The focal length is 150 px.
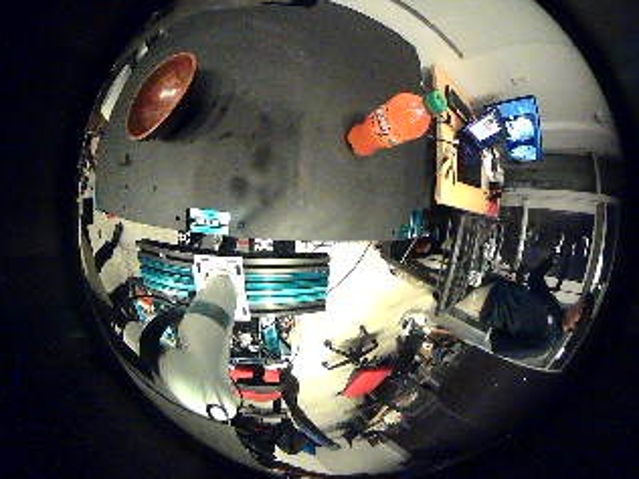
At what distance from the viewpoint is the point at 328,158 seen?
0.978 ft

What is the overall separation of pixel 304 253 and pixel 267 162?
0.278 meters

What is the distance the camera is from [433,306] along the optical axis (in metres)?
1.870

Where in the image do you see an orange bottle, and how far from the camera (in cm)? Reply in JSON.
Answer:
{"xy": [391, 124], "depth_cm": 15.7}

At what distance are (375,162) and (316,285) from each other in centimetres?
38.1

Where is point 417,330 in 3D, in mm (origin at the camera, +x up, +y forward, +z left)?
(-1148, 1482, -1067)

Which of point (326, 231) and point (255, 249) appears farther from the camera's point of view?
point (255, 249)

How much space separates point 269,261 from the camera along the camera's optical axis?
411 millimetres

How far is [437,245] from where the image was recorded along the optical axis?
1.201 meters

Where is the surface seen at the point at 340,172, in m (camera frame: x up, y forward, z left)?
(0.146, 0.312, -0.045)

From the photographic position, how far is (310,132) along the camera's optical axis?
0.900 feet

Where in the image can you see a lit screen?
(516, 128)

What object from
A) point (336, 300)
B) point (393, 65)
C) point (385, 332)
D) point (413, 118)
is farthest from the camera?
point (385, 332)

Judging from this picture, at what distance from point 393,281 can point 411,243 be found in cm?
48.7

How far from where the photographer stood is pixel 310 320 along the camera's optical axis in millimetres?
1362

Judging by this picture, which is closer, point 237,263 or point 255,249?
point 237,263

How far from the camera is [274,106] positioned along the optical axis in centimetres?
24.0

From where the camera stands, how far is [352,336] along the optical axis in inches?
63.42

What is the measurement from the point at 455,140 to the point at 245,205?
80.6cm
